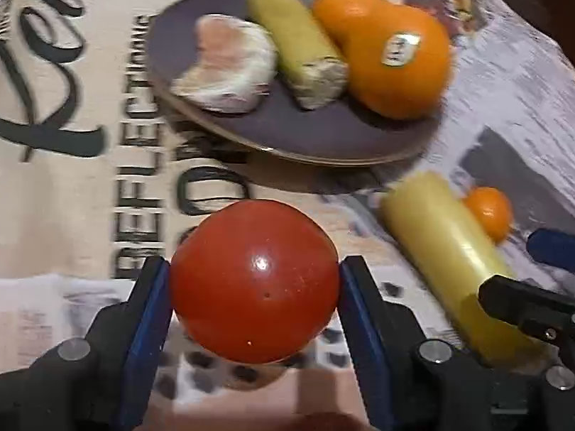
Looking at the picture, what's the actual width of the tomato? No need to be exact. Approx. 2 inches
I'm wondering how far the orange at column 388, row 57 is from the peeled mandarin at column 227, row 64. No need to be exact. Approx. 3 inches
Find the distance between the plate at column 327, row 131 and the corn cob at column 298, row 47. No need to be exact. Approx. 2 inches
